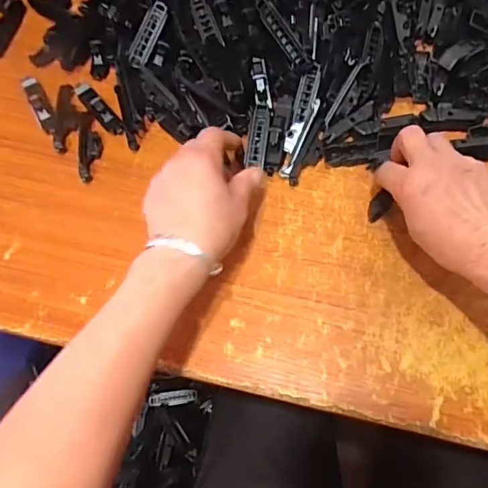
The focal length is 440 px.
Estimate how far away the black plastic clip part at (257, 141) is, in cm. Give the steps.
Opposite edges: (262, 106), (253, 166)
True span: about 6.2 cm
Span in pixels = sqrt((262 - 253)^2 + (166 - 106)^2) = 61 px
Distance from the camera = focal length * true span / span in pixels = 440 * 6.2 / 61 = 44.7 cm
